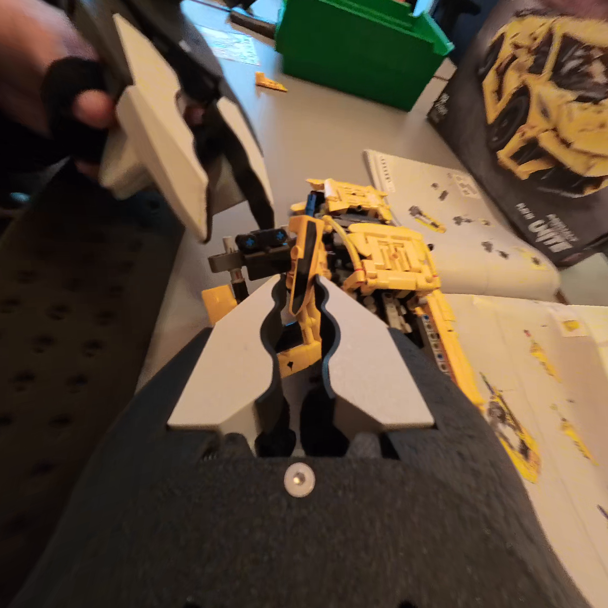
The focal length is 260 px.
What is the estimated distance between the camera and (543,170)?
1.167ft

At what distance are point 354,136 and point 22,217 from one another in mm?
422

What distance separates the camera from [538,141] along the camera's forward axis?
0.359 metres

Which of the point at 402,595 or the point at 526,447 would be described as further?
the point at 526,447

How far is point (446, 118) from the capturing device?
1.575 feet

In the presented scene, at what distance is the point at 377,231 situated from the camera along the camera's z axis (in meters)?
0.206

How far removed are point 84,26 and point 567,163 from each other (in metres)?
0.495

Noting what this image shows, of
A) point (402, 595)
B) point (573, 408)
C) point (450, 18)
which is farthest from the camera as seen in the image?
point (450, 18)

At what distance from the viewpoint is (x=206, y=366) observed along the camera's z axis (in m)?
0.079

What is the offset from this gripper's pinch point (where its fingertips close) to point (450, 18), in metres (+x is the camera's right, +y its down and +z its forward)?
(0.468, -0.894, 0.660)

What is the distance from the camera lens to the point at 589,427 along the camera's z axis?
0.783 ft

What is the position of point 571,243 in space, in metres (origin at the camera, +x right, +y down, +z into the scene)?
(0.352, -0.079, 0.336)

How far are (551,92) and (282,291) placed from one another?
0.488 metres

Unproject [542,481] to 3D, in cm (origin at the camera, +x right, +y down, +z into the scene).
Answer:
(19.3, 14.3, 20.6)

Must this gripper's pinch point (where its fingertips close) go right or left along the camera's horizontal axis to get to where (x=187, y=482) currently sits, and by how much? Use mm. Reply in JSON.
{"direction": "left", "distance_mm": 22}

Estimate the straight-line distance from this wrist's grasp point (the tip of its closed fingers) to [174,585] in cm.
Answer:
12.9

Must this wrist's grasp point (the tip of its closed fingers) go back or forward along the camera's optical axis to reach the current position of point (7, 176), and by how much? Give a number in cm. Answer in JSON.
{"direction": "forward", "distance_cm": 5.3}

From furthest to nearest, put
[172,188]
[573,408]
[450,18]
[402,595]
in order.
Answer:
[450,18] > [573,408] > [172,188] > [402,595]

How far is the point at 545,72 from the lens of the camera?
0.345 metres

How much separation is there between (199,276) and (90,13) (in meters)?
0.153

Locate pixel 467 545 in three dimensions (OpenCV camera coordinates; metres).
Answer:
(0.027, 0.039, 0.042)

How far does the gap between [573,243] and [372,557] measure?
1.528 ft

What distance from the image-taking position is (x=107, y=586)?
0.124 feet

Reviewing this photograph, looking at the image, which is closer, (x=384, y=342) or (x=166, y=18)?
(x=384, y=342)

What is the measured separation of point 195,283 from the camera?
21.8 centimetres

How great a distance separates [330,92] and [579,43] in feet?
1.111

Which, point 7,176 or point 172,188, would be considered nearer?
point 172,188
